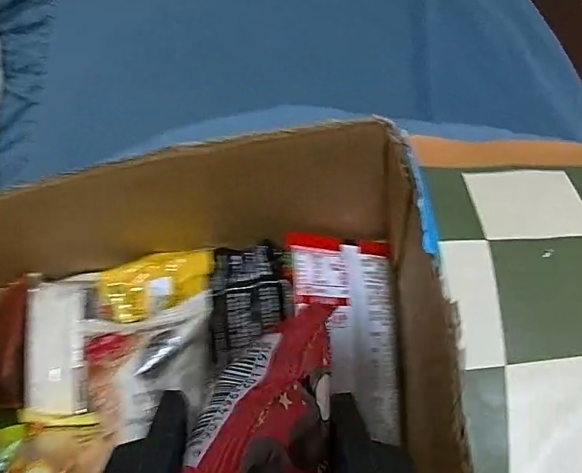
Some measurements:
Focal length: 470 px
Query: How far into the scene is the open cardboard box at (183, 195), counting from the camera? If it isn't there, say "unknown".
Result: Roughly 0.203 m
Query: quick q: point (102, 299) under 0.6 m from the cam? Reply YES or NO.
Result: YES
